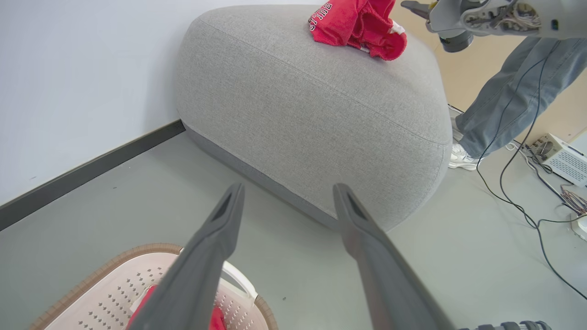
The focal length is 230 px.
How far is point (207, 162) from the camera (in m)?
0.604
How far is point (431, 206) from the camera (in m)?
0.766
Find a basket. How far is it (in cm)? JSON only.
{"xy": [92, 308], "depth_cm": 24.7}
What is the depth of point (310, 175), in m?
0.419
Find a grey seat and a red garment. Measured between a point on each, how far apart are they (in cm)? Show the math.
Grey seat: at (318, 116), depth ≈ 36.0 cm
Red garment: at (349, 22), depth ≈ 36.4 cm
Difference across the image ≈ 16.4 cm
Depth difference = 36.4 - 36.0 = 0.4 cm
Total distance = √(difference across the image² + depth difference²) = √(16.4² + 0.4²) = 16.4 cm
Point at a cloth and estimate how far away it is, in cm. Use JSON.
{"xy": [478, 122], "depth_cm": 95.9}
